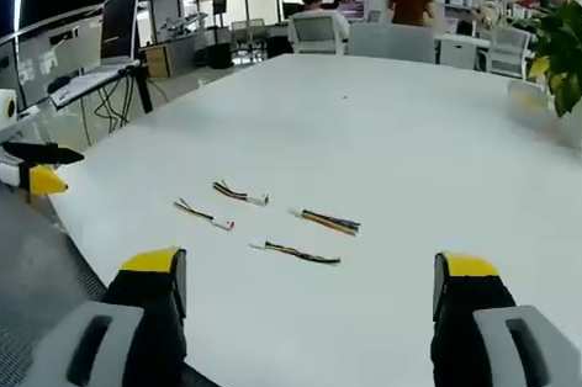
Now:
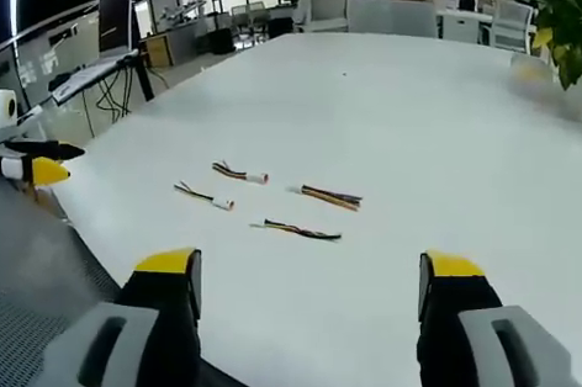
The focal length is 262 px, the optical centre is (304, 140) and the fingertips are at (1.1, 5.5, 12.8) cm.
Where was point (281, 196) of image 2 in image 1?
[281, 219]
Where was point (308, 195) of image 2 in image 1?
[308, 219]
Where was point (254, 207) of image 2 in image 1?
[254, 229]
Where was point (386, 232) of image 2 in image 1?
[384, 257]
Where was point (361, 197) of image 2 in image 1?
[359, 223]
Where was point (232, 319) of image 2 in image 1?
[231, 336]
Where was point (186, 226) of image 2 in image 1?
[184, 241]
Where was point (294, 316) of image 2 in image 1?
[293, 335]
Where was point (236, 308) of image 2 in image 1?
[235, 326]
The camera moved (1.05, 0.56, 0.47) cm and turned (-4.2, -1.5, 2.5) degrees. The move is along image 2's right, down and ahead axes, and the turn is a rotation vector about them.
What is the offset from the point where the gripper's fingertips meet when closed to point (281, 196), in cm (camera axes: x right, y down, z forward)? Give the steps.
Same point in image 1: (281, 219)
Lens distortion: small
Without the rotation = (281, 219) rotated by (4.2, 1.5, -2.5) degrees = (291, 199)
Shift in x = 291 - 281 = 10 px
Pixels from centre = 291 - 304 = -13 px
Depth = (focal length * move right - pixels from centre * move ahead) / shift = (262 * 1.05 - (-13) * 0.47) / 10 = (275.1 - (-6.11)) / 10 = 281.21 / 10 = 28.1 cm
Right of the camera = (x - centre x) * depth / focal length = (281 - 304) * 28.1 / 262 = -2.5 cm
Down from the camera = (y - centre y) * depth / focal length = (196 - 140) * 28.1 / 262 = 6.0 cm
From the fingertips = (right, down, depth) - fingertips = (-2.5, 6.0, 28.1) - (1.1, 5.5, 12.8) = (-3.6, 0.5, 15.3) cm
Is that point where the fingertips would close? no
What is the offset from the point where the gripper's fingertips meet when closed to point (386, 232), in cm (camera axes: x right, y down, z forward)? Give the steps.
Same point in image 1: (384, 257)
Lens distortion: too large to triangulate
Depth ~ 23.0 cm
Right of the camera ~ 7.8 cm
Down from the camera ~ 8.8 cm
From the fingertips = (right, down, depth) - fingertips = (7.8, 8.8, 23.0) - (1.1, 5.5, 12.8) = (6.7, 3.3, 10.2) cm
Is that point where the fingertips would close? no
